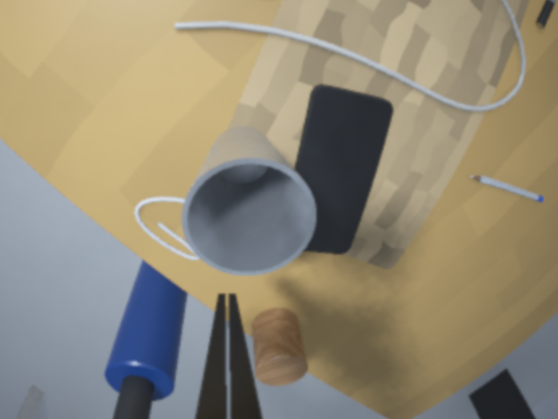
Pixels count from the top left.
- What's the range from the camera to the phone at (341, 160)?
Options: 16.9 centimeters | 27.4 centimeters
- 27.4 centimeters
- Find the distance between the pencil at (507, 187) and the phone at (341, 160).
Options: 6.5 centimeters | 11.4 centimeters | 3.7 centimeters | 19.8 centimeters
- 19.8 centimeters
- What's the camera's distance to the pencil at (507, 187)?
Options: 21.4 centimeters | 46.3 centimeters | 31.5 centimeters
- 31.5 centimeters
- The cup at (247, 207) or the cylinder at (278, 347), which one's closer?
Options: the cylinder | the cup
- the cup
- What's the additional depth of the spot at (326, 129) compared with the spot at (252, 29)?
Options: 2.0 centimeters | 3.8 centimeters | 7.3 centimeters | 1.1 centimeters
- 3.8 centimeters
